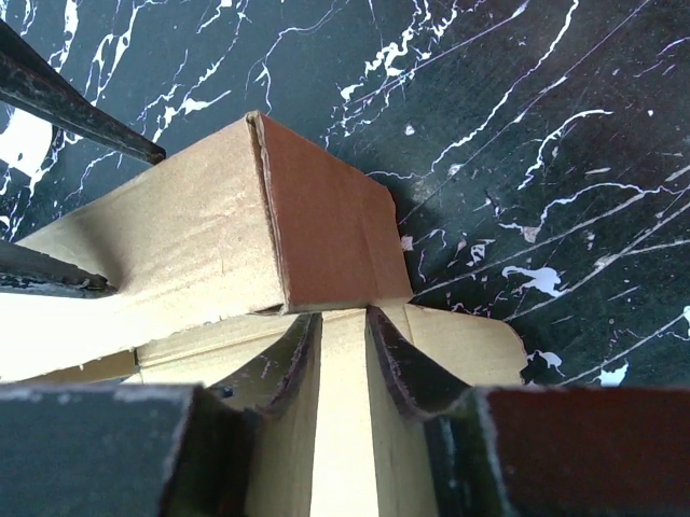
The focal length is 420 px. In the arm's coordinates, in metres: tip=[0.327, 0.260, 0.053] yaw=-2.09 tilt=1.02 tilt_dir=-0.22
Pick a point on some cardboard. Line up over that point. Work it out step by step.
Cardboard: pixel (252, 221)
Spot straight below the gripper: (344, 318)
Gap right in the image ≈ 0.000 m
Gap up in the image ≈ 0.026 m
Image right, in the arm's axes = (cos(yaw), sin(yaw)) = (cos(-2.09), sin(-2.09)) = (-0.496, -0.868)
Image up, in the arm's axes = (-sin(yaw), cos(yaw)) = (0.868, -0.496)
Move = gap right × image right + gap up × image up = 0.000 × (-0.496, -0.868) + 0.026 × (0.868, -0.496) = (0.023, -0.013) m
Target = tip + move = (0.327, 0.260) + (0.023, -0.013) = (0.350, 0.247) m
Distance to move = √(0.023² + (-0.013)²) = 0.026 m
Lined up already (within 0.02 m)? 0.026 ≥ 0.02, so no
